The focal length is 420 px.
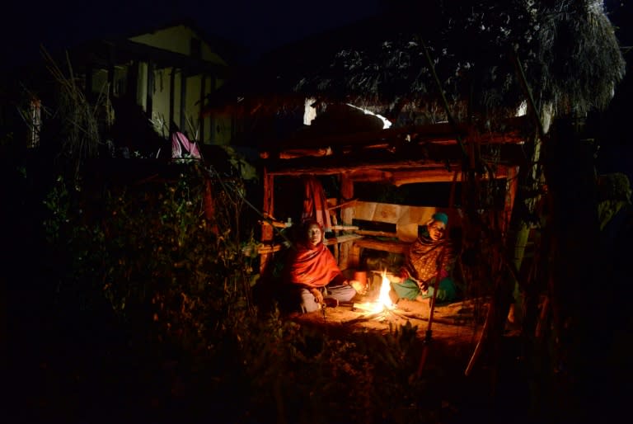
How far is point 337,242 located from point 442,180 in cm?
279

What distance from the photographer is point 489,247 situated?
3.96 meters

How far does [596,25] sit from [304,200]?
570 cm

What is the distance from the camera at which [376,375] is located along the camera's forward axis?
4695mm

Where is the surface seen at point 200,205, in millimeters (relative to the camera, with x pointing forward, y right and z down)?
(5328, -1456, -78)

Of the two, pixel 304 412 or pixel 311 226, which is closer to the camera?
pixel 304 412

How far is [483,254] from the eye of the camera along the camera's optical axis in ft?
13.3

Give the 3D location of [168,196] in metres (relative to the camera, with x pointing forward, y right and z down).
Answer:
(5.18, -1.81, -0.19)

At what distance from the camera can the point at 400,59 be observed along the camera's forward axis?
586cm

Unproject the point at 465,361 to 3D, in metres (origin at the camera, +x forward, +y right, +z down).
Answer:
(4.97, 1.74, 1.75)

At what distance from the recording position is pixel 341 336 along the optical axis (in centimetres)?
646

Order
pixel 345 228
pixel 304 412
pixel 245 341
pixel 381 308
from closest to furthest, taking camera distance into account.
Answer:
1. pixel 304 412
2. pixel 245 341
3. pixel 381 308
4. pixel 345 228

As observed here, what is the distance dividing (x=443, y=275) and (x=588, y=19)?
505cm

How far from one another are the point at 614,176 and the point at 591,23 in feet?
8.26

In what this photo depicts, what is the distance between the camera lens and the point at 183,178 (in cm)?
561

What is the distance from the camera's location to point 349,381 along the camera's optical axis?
15.5ft

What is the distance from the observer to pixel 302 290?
26.3ft

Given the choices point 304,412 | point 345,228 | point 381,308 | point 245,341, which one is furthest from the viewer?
point 345,228

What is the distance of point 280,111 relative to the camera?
24.7 ft

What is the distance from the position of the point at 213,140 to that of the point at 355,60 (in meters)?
13.1

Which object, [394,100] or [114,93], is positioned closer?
[394,100]

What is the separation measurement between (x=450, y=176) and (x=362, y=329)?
337 cm
